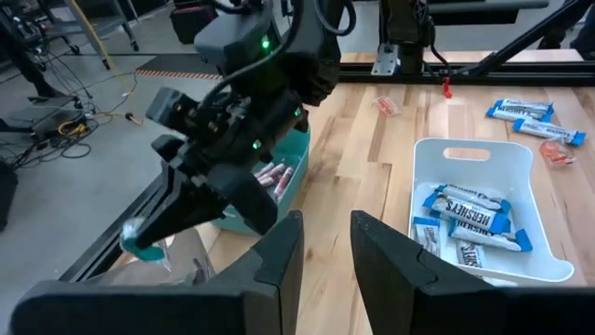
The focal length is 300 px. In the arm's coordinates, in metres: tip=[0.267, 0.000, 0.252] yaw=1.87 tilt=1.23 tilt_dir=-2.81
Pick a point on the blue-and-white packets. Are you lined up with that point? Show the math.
Blue-and-white packets: pixel (469, 221)
Going straight down, the gripper lands: below the picture
Offset right in the picture: about 0.178 m
Offset up in the picture: about 0.174 m
Picture right, in the arm's axes = (cos(yaw), sin(yaw)) = (cos(1.87), sin(1.87)) = (-0.295, 0.956)
Picture up, in the arm's axes = (-sin(yaw), cos(yaw)) = (-0.956, -0.295)
Move = offset right * picture right + offset up * picture up = 0.178 * (-0.295, 0.956) + 0.174 * (-0.956, -0.295) = (-0.219, 0.119) m
New position = tip + move = (0.267, 0.000) + (-0.219, 0.119) = (0.048, 0.119) m
Length of the move = sqrt((-0.219)^2 + 0.119^2) = 0.249 m
Lined up (within 0.02 m)? 0.249 >= 0.02, so no
